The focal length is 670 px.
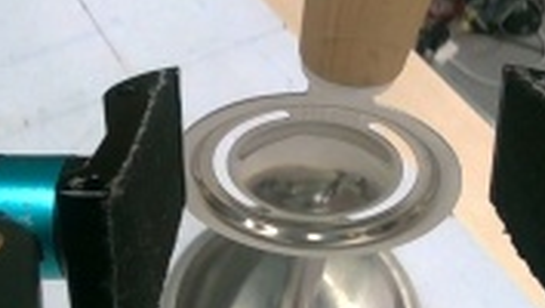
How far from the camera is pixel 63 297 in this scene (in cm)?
38.3

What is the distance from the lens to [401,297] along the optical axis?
0.396m

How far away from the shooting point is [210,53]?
505 mm

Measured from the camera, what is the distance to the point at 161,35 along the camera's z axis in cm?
51.3

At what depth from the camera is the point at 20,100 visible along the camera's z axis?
464mm

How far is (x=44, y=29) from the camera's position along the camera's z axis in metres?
0.506

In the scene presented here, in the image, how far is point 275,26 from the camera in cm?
52.9

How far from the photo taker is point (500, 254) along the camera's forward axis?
422 mm

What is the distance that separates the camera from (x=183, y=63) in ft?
1.630
